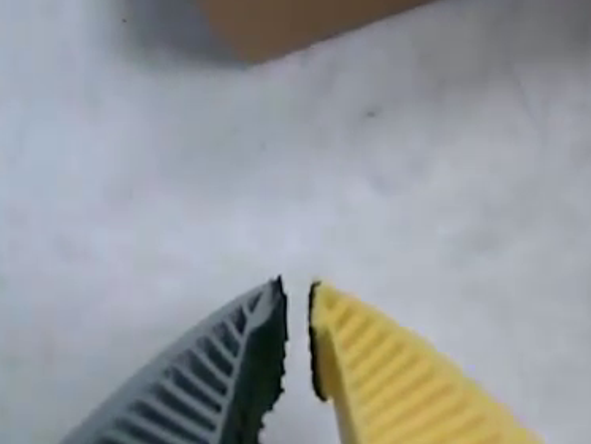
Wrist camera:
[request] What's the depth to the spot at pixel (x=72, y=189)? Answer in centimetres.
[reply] Somewhere near 20.1 centimetres.
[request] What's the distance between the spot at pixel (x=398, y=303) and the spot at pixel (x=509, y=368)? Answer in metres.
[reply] Around 0.028 metres.
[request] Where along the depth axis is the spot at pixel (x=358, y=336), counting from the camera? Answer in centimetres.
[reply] That's 11.8 centimetres.
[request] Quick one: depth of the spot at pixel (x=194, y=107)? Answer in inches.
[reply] It's about 7.8 inches away.
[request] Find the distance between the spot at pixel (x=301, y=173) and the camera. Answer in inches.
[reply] It's about 7.2 inches away.
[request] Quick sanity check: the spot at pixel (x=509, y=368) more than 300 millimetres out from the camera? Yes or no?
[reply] No.
